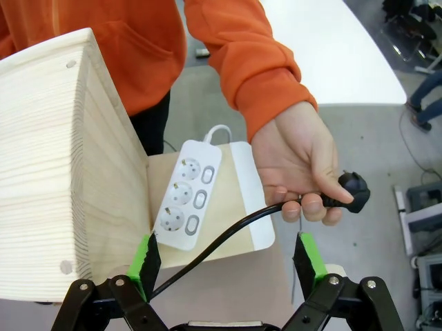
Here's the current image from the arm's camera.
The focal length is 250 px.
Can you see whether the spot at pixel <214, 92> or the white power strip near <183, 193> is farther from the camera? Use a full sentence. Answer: Out of the spot at pixel <214, 92> and the white power strip near <183, 193>, the one further from the camera is the spot at pixel <214, 92>.
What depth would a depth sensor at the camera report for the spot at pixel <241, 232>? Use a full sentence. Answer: The z-distance from the camera to the spot at pixel <241, 232> is 41.1 cm.
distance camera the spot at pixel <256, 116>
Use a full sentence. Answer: The range from the camera to the spot at pixel <256, 116> is 24.8 cm.
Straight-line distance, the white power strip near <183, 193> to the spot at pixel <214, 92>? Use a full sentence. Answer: Measured point to point, the white power strip near <183, 193> and the spot at pixel <214, 92> are 139.5 cm apart.
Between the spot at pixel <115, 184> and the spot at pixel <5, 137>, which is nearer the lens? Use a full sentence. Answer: Of the two, the spot at pixel <5, 137> and the spot at pixel <115, 184>, the one nearest the camera is the spot at pixel <5, 137>.
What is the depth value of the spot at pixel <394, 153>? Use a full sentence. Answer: The distance from the camera to the spot at pixel <394, 153> is 166.4 cm.
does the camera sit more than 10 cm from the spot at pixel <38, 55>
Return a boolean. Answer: true
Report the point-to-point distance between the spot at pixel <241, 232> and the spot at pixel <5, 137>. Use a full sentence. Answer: The distance separating the spot at pixel <241, 232> and the spot at pixel <5, 137> is roughly 36.0 cm.
